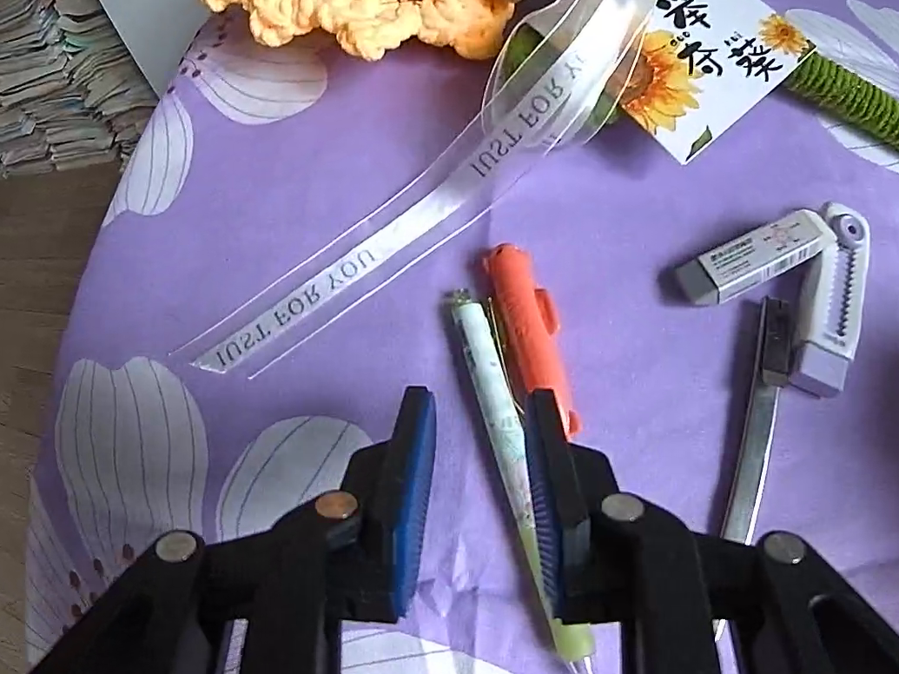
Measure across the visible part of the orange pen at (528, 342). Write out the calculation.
True span ≈ 1.7 cm
Edge pixels: (506, 349), (558, 334)
Apparent span = √((558 − 506)² + (349 − 334)²) = 54 px
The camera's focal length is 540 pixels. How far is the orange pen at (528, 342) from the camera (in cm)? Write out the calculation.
Distance from the camera = focal length × true span / apparent span = 540 × 1.7 / 54 = 17.0 cm
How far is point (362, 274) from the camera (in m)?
0.191
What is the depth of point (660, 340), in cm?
17.3
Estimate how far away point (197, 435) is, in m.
0.162
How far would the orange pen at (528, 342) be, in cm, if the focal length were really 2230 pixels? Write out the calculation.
Distance from the camera = focal length × true span / apparent span = 2230 × 1.7 / 54 = 70.2 cm
